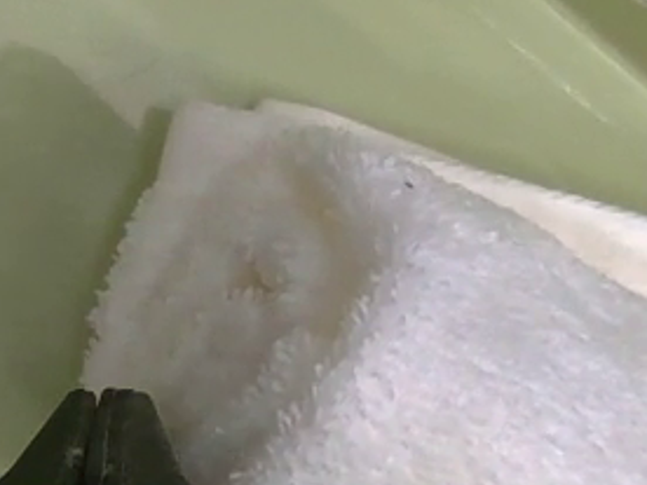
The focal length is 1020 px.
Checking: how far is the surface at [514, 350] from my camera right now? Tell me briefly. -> The camera is 0.154 metres from the surface at [514, 350].
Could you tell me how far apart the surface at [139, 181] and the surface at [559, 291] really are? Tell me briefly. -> Best guess: 0.072 metres.
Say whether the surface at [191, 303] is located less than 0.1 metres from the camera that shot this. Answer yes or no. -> no
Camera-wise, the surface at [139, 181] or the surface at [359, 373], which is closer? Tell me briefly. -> It looks like the surface at [359, 373] is nearer.
